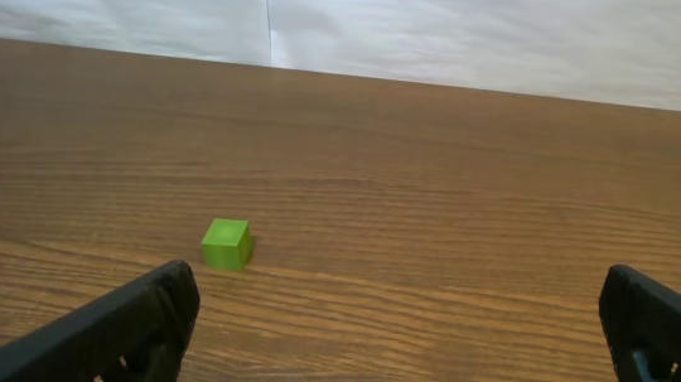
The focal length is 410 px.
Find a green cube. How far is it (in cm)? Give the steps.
Position in the image: (228, 241)
Endpoints: (224, 269), (229, 219)
Apparent size = √((229 - 224)² + (269 - 219)²) = 50 px
Actual size ≈ 3.7 cm
Distance = focal length · actual size / apparent size = 410 · 3.7 / 50 = 30.3 cm
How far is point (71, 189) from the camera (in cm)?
36.7
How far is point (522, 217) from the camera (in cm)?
38.8
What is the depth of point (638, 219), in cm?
40.2
